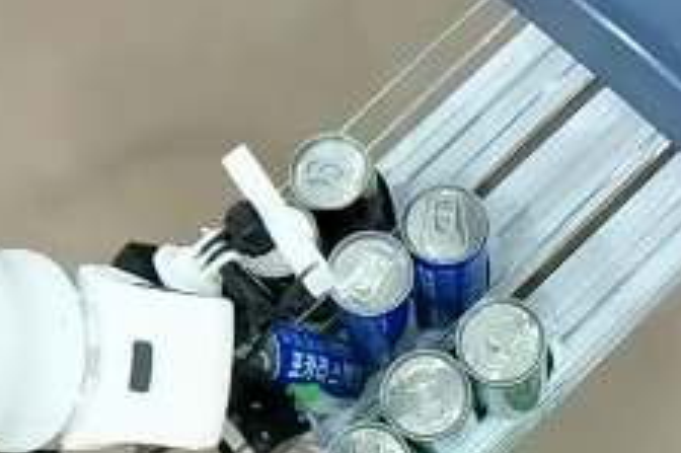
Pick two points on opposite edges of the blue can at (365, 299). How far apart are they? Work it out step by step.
Real size: about 4.3 cm
Endpoints: (336, 302), (412, 295)
Apparent size = sqrt((412 - 336)^2 + (302 - 295)^2) = 76 px
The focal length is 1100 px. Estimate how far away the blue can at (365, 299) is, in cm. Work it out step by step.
Depth = focal length * real size / apparent size = 1100 * 4.3 / 76 = 62.2 cm
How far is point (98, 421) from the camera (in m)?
0.44
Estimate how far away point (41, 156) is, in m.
0.85
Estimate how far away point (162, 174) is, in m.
0.83
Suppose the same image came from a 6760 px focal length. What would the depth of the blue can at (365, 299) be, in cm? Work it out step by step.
Depth = focal length * real size / apparent size = 6760 * 4.3 / 76 = 382.5 cm
